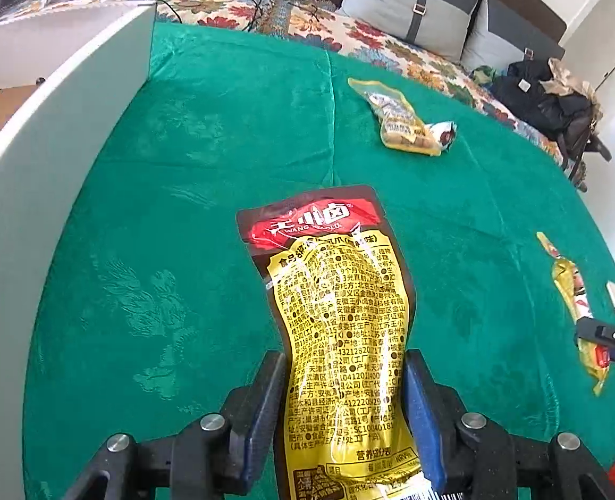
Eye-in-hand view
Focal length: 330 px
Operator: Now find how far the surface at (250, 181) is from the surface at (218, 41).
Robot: 321 mm.
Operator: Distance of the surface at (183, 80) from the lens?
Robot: 336 mm.
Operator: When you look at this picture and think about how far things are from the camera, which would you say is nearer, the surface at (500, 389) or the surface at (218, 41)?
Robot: The surface at (500, 389).
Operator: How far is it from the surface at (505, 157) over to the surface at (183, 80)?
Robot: 539 mm.
